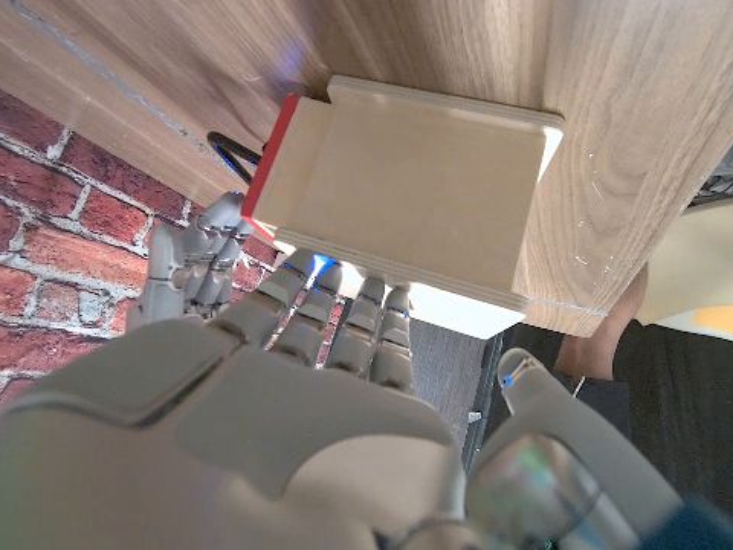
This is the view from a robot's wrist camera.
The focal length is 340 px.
How far off is the tabletop @ (629, 92) from whoever took this picture? Measure in centimetres. Leave out the unit.
=> 16.8
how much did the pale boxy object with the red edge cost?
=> i can't tell what it cost from the photo.
Guess how far the point at (498, 249) is from the lens. Measure in centimetres. Leave out the unit.
=> 17.8
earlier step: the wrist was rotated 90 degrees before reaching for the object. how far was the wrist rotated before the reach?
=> the wrist was rotated 90 degrees.
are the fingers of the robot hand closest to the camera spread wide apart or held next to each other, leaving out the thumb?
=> they're held next to each other.
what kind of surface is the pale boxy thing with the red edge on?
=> a wood-grain surface
